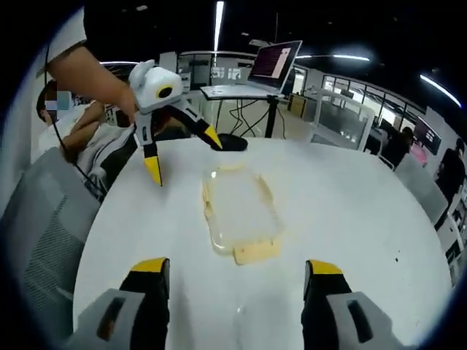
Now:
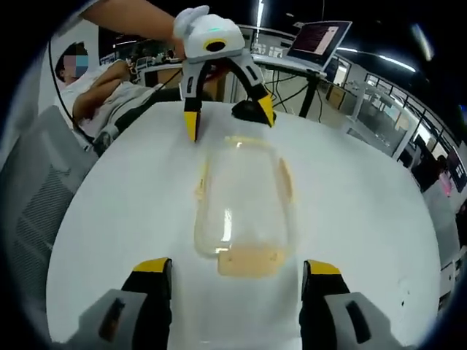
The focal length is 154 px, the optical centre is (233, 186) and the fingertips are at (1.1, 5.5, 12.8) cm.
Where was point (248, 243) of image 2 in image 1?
[251, 237]
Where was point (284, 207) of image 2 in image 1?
[269, 209]
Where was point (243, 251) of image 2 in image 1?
[250, 244]
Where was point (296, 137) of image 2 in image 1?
[267, 156]
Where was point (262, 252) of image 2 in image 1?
[263, 241]
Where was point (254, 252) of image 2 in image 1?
[257, 243]
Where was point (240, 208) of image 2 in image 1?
[238, 217]
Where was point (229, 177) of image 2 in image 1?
[224, 197]
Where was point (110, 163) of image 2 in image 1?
[115, 203]
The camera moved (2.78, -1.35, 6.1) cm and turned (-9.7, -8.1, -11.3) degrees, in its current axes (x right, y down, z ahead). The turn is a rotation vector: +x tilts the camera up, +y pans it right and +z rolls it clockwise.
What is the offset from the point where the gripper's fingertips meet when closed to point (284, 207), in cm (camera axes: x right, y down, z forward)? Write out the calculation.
Same point in image 1: (269, 209)
Lens distortion: too large to triangulate
Depth ≈ 18.3 cm
Right of the camera ≈ 6.4 cm
Down from the camera ≈ 2.6 cm
Offset = (right, down, depth) − fingertips = (6.4, 2.6, 18.3) − (1.1, 5.5, 12.8) = (5.3, -2.9, 5.5) cm
Is that point where the fingertips would close? no
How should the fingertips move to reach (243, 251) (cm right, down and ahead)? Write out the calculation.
Same point in image 1: (250, 244)
Lens distortion: small
Without the rotation = (250, 244) rotated by (9.7, 8.1, 11.3) degrees = (262, 221)
Disparity in y = 221 − 251 = -30 px
Pixels from centre = 221 − 186 = 35 px
Depth = (focal length × move down − pixels from centre × move ahead) / disparity = (154 × (-1.35) − 35 × 6.1) / (-30) = (-207.9 − 213.5) / (-30) = -421.4 / (-30) = 14.0 cm
Right of the camera ≈ 0.9 cm
Down from the camera ≈ 6.4 cm
Offset = (right, down, depth) − fingertips = (0.9, 6.4, 14.0) − (1.1, 5.5, 12.8) = (-0.2, 0.9, 1.2) cm
Is that point where the fingertips would close? maybe
